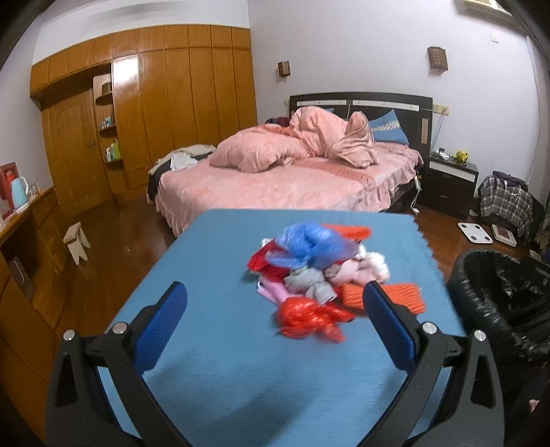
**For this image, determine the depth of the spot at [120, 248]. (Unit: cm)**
148.6

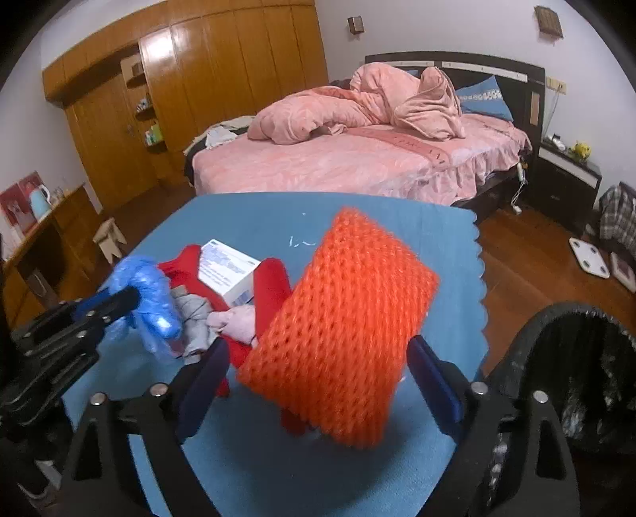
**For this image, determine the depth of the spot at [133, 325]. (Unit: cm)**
15.8

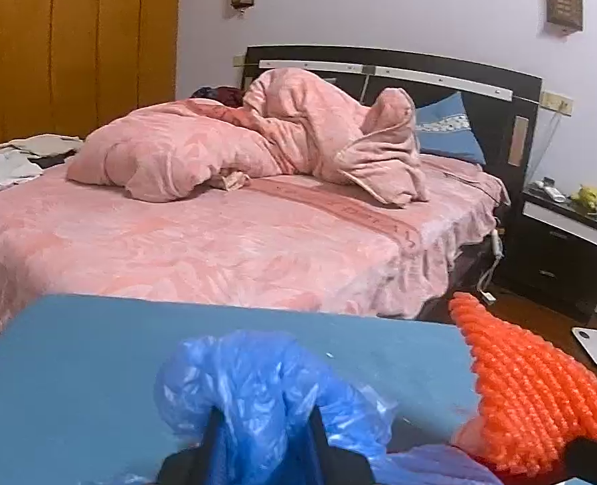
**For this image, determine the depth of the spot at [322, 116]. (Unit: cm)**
121.5

